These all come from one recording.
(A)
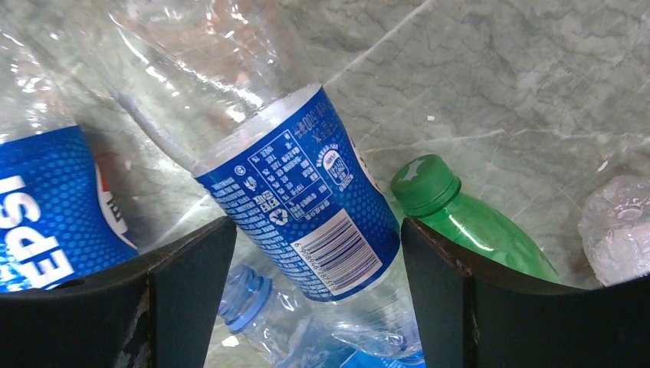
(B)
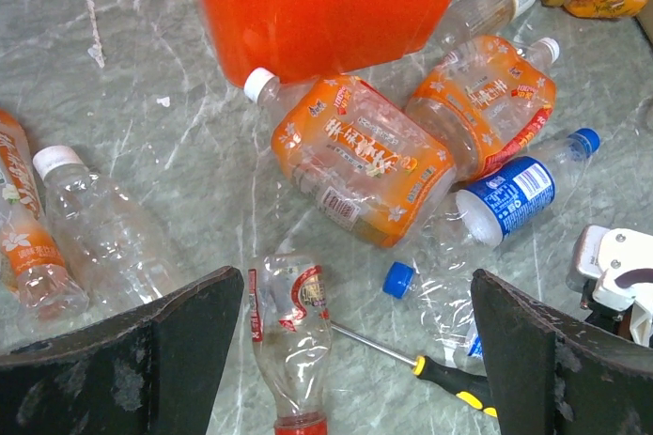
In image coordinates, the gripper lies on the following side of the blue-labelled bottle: left.
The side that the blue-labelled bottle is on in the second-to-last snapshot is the left.
